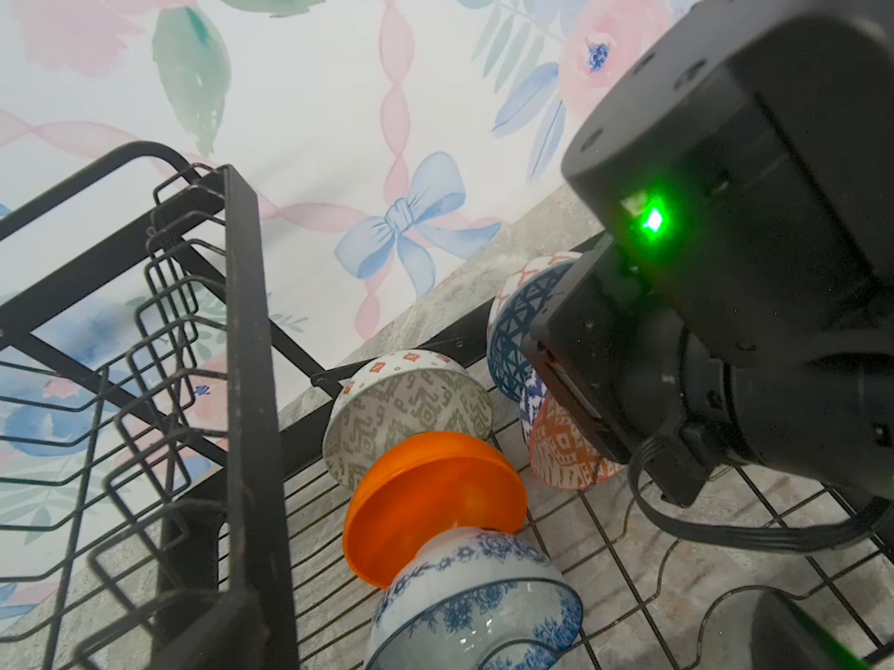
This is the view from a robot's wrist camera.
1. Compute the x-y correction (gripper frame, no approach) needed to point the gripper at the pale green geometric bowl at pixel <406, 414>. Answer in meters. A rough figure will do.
To center the pale green geometric bowl at pixel <406, 414> on the tool axis, the gripper moves 0.06 m to the left and 0.10 m down.
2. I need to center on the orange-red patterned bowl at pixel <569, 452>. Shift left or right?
Right, no doubt.
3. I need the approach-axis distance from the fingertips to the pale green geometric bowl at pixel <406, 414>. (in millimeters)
198 mm ahead.
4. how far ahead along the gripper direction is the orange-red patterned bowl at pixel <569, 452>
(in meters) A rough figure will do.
Roughly 0.15 m.
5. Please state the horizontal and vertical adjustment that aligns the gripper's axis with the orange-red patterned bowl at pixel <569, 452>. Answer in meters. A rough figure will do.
It's 0.04 m to the right and 0.09 m down.
